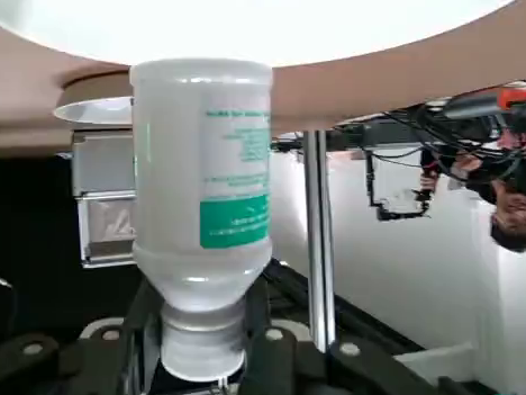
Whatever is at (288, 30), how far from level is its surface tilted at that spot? 9°
